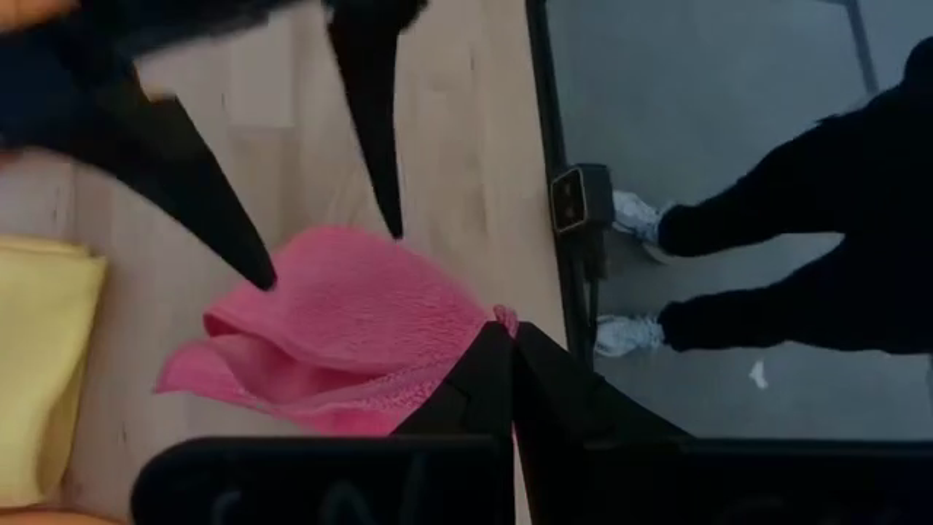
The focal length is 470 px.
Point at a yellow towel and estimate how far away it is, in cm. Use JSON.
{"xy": [50, 270], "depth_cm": 26.9}
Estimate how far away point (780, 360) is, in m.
1.44
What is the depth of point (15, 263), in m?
0.26
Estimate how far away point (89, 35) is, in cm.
11.9
